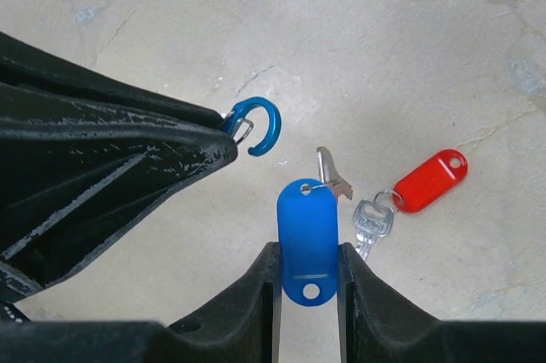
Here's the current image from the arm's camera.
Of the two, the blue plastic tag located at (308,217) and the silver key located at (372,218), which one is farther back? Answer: The silver key.
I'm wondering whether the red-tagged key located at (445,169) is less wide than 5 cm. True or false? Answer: True.
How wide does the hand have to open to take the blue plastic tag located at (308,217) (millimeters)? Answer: Approx. 21 mm.
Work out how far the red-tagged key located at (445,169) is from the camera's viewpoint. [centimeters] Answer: Approx. 23.6 cm.
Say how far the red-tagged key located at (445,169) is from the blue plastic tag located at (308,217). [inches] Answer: Approx. 4.9 in.
